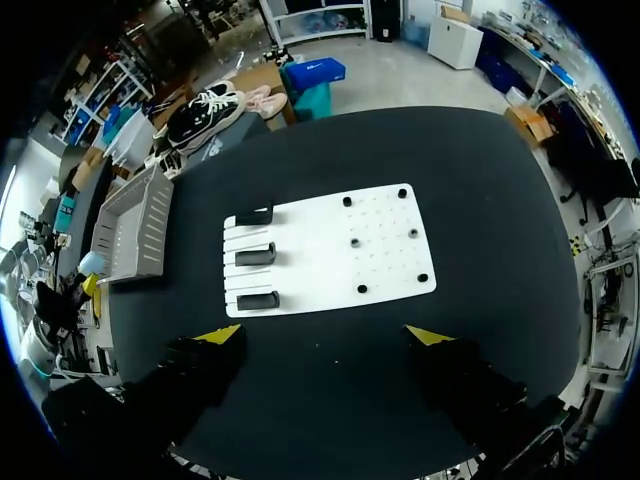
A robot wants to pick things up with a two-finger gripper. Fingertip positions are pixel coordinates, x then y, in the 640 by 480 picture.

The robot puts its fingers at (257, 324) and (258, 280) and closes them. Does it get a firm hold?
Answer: Yes

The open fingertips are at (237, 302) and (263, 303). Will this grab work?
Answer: No

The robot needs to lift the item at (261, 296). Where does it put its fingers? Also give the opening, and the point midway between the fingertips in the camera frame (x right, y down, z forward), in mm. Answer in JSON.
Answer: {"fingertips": [[262, 286], [265, 316]], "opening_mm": 42, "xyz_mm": [-82, 68, 272]}

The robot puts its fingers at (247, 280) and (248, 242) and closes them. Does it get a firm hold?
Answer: Yes

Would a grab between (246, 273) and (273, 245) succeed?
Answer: No

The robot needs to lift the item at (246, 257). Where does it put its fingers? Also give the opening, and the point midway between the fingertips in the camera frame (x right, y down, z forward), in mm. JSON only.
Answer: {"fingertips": [[260, 244], [262, 273]], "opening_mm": 42, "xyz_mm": [-88, 11, 286]}

